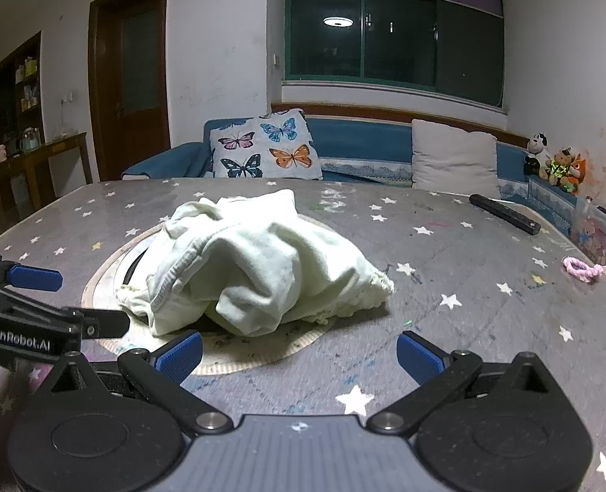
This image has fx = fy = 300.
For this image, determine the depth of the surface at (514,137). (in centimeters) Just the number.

184.3

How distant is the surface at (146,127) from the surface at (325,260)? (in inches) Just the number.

100.0

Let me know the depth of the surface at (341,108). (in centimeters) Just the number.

204.7

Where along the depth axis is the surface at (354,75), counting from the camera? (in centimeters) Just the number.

227.9

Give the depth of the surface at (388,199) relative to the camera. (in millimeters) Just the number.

530

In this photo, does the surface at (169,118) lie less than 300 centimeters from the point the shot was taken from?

Yes.

